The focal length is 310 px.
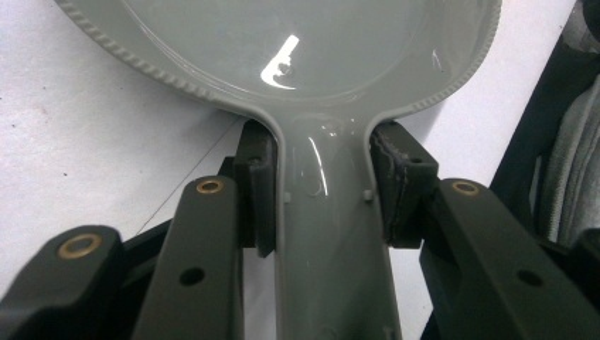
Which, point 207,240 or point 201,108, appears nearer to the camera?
point 207,240

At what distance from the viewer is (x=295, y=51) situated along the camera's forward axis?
0.11m

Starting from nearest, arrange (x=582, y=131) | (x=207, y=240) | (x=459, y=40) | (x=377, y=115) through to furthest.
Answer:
(x=207, y=240) → (x=377, y=115) → (x=459, y=40) → (x=582, y=131)

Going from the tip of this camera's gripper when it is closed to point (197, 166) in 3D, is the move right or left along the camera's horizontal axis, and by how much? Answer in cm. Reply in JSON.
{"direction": "left", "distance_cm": 4.1}

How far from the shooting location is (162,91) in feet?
0.36

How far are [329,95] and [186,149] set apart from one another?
0.178ft

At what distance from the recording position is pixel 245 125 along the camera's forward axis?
0.10 m

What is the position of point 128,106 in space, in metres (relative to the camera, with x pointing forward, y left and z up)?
(0.107, 0.060, 0.022)

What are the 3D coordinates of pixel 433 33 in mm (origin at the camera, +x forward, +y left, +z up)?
(127, -55, 57)

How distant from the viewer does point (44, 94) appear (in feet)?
0.33

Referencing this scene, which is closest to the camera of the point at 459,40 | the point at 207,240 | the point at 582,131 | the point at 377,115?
the point at 207,240

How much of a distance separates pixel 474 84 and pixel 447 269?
11.9 cm

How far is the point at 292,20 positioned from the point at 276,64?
21 mm

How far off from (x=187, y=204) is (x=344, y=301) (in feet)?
0.15

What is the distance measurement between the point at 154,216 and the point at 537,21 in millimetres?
224

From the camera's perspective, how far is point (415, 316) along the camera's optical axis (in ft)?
0.39

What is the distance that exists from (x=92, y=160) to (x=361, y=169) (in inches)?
3.42

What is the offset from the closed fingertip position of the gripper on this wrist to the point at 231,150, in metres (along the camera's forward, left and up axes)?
(0.006, 0.030, 0.002)

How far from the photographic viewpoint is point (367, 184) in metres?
0.09

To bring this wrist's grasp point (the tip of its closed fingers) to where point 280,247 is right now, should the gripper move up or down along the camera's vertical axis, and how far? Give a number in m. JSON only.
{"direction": "down", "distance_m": 0.025}

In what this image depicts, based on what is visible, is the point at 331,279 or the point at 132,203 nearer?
the point at 331,279

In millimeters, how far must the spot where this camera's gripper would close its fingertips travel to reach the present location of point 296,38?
46

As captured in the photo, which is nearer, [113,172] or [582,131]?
[113,172]

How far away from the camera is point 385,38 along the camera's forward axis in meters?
0.12

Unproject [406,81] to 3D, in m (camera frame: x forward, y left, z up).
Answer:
(0.113, -0.039, 0.033)

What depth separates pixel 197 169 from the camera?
10.9 centimetres

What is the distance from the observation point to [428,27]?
12.9 centimetres
